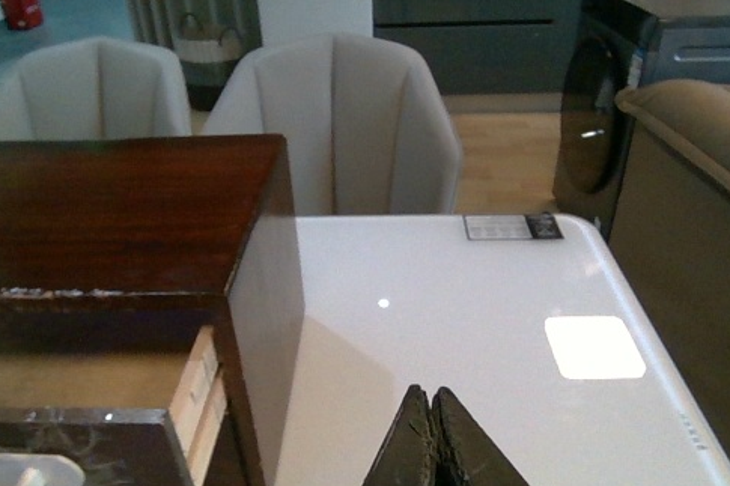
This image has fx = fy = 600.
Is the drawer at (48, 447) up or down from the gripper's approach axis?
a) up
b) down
b) down
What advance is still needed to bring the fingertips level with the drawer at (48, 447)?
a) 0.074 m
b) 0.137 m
b) 0.137 m
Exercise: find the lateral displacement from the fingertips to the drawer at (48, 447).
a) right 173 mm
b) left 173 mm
b) left 173 mm
